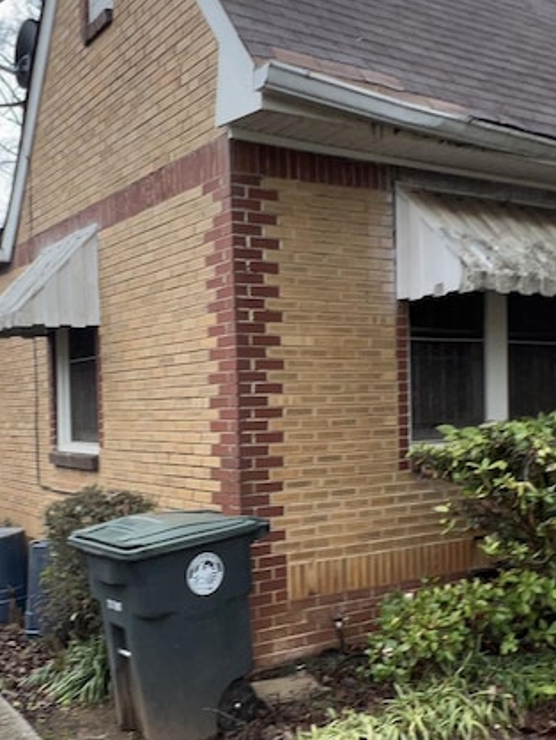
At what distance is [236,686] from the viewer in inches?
182

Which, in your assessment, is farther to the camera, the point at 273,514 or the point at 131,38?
the point at 131,38

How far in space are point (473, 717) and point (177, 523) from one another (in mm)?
1802

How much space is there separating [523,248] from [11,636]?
4999 mm

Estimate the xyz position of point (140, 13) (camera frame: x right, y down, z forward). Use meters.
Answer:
(-1.05, -2.69, 6.63)

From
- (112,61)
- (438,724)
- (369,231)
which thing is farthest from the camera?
(112,61)

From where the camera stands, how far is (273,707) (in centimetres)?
477

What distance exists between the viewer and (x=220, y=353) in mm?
5284

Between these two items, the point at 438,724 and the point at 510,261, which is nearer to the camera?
the point at 438,724

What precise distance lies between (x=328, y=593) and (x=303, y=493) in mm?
689

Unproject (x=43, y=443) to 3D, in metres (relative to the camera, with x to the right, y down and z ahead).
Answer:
(-2.34, 0.74, 8.37)

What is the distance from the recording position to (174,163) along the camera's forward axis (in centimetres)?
593

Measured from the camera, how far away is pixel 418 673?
15.7ft

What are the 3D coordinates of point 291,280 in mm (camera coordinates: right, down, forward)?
(76, -549, 5409)

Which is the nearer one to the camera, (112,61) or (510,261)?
(510,261)

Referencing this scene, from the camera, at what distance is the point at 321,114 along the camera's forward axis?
5110mm

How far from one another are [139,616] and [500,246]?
3.27m

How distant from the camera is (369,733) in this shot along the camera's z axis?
13.1 feet

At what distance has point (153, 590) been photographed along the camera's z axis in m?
4.34

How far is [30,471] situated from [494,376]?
483cm

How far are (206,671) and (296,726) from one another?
57cm

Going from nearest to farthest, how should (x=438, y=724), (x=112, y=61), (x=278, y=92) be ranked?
(x=438, y=724), (x=278, y=92), (x=112, y=61)

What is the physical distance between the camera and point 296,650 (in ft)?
17.3
